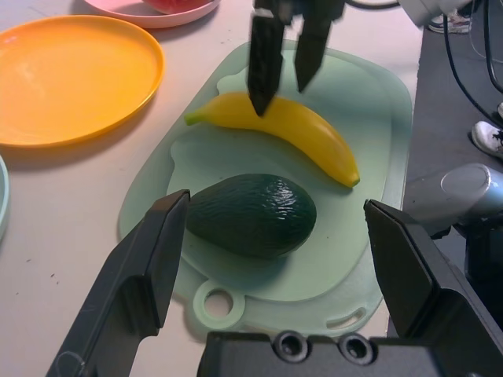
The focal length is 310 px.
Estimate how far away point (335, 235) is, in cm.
23.9
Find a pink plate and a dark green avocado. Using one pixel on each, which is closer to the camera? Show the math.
Pink plate: pixel (147, 15), depth ≈ 39.8 cm
Dark green avocado: pixel (254, 215), depth ≈ 18.2 cm
Compare the depths: 18.2 < 39.8
Closer: dark green avocado
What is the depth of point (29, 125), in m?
0.28
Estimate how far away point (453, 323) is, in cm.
7.6
